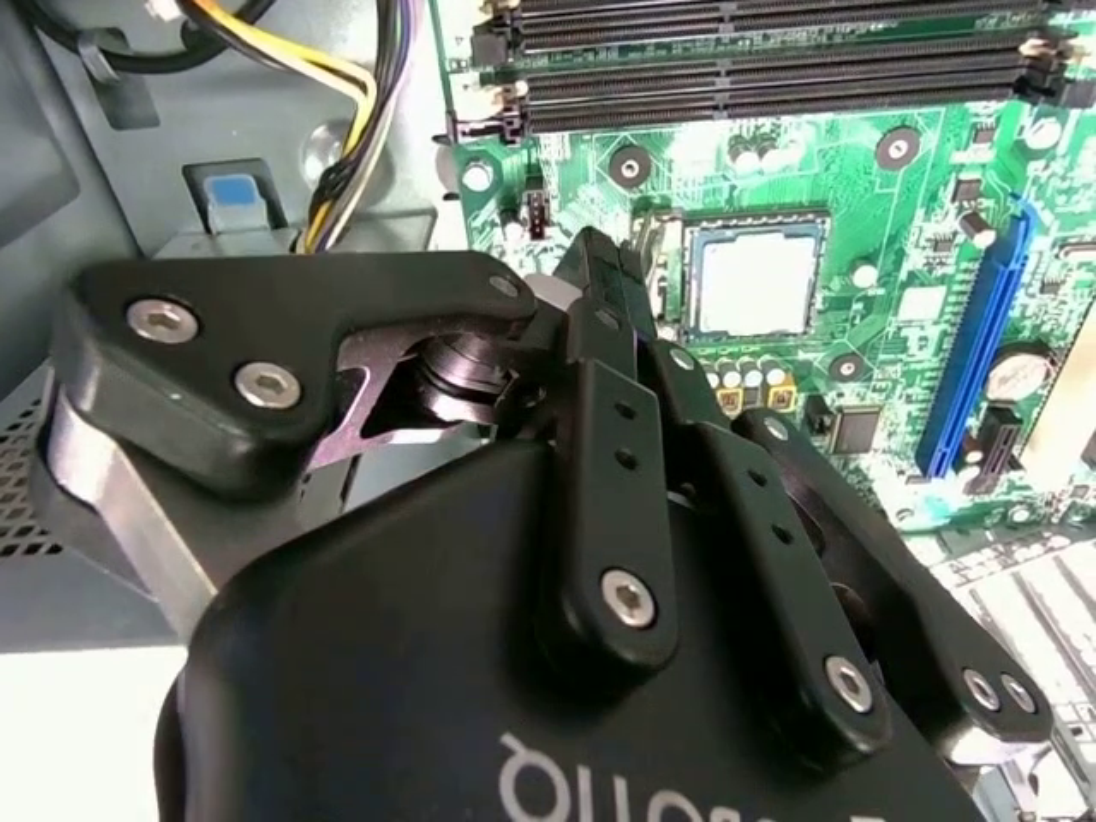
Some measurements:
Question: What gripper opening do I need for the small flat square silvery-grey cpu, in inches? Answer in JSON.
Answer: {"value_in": 1.4}

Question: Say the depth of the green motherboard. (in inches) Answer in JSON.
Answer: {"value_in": 8.0}

